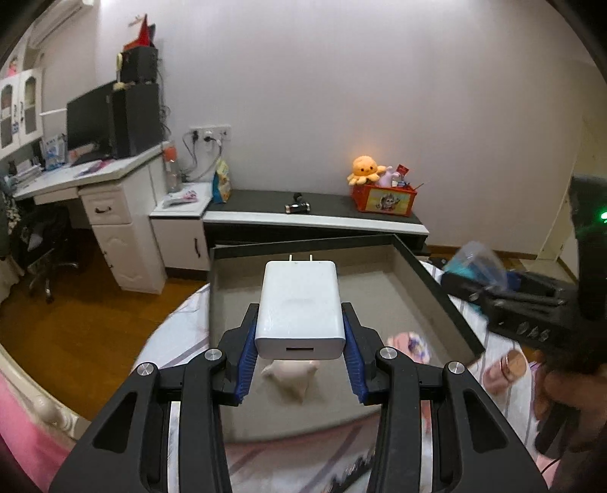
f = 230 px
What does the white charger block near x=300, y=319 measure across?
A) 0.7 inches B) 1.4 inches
B
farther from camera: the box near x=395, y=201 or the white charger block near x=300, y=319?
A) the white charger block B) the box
B
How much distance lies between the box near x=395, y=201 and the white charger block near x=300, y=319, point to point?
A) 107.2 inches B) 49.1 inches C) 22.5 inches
B
